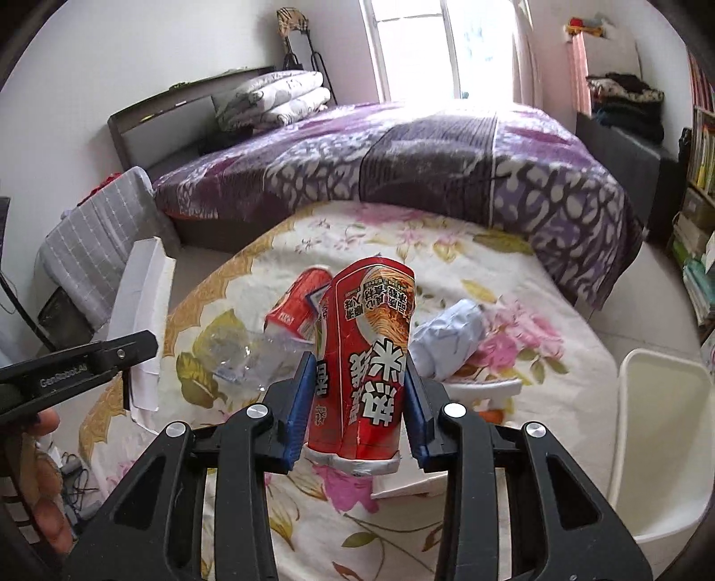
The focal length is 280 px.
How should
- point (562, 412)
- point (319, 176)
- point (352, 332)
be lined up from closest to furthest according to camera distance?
point (352, 332), point (562, 412), point (319, 176)

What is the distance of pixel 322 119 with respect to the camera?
4.077ft

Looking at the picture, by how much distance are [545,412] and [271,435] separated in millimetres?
234

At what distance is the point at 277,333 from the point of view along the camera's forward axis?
28.0 centimetres

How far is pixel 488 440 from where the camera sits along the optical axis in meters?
0.06

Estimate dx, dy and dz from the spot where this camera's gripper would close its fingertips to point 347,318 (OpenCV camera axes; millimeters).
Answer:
(-5, -26, -16)

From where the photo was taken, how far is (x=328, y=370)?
0.11m

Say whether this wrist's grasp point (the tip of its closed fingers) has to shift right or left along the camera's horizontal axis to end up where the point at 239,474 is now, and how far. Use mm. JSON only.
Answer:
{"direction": "left", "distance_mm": 29}

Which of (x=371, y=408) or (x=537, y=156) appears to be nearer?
(x=371, y=408)

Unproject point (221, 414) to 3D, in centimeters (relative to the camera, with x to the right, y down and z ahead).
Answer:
(-14.3, 12.8, 24.5)

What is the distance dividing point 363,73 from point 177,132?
5.672 ft

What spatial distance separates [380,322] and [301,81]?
6.389 feet

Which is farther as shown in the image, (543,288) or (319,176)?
(319,176)

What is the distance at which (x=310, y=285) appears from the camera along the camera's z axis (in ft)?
0.99

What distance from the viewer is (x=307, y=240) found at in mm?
439

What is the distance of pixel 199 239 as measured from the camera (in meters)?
1.08

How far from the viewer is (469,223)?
0.42 meters

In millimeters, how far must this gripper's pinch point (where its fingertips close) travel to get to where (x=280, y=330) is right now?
171

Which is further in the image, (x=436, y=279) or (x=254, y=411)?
(x=436, y=279)

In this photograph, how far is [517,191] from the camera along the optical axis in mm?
387

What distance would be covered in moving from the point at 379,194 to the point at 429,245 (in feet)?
0.63

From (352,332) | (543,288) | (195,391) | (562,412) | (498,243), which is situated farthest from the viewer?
(498,243)

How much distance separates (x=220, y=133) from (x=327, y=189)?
144.4 centimetres

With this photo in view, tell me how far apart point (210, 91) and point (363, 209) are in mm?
1849

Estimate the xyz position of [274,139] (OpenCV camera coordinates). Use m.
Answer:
(-0.367, -0.672, 1.040)

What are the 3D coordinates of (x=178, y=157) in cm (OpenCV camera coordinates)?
(-111.7, -84.4, 130.4)

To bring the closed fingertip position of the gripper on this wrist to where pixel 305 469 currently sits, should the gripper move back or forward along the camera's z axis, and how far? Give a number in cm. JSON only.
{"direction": "forward", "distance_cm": 6.8}
